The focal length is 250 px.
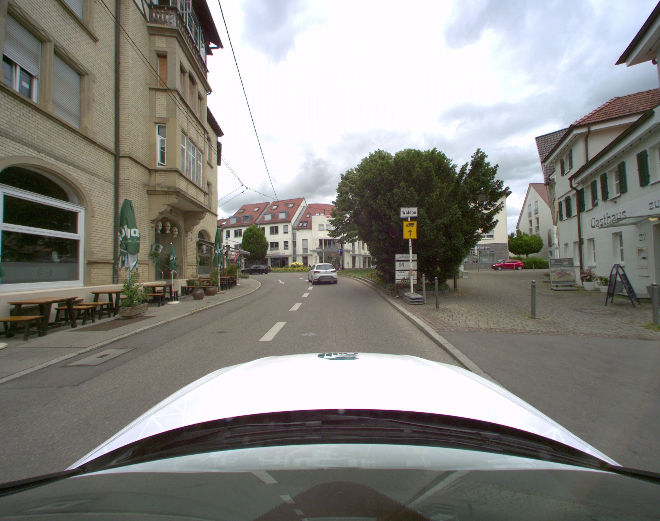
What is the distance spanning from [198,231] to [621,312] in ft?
61.5

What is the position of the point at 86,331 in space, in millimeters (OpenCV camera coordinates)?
(-5819, 1679, 5802)

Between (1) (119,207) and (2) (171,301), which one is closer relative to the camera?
(1) (119,207)

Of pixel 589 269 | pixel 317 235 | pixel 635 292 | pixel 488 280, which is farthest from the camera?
pixel 317 235

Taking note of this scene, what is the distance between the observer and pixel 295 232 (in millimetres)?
49766

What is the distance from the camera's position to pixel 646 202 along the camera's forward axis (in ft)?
27.2

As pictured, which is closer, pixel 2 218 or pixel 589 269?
pixel 2 218

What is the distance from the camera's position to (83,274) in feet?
24.7

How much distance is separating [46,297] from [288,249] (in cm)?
4353

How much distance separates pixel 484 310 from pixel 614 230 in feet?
27.9

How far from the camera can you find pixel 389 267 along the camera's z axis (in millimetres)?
10634

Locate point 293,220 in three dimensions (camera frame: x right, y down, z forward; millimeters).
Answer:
(-8423, -7677, 50317)

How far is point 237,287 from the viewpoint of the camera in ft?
55.1

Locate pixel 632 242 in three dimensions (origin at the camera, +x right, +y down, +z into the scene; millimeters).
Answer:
(10935, -589, 9068)

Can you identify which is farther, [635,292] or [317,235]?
[317,235]

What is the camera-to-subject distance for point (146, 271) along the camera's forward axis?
9.83m

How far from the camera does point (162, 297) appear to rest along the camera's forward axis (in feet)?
35.1

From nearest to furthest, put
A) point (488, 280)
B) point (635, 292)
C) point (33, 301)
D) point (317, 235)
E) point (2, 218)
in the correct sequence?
point (2, 218)
point (33, 301)
point (635, 292)
point (488, 280)
point (317, 235)

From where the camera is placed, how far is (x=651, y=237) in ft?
26.7

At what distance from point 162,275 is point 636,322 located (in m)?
16.7

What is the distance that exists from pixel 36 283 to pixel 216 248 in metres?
9.25

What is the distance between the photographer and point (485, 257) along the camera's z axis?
3922 centimetres

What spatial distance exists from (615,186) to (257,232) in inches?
1718
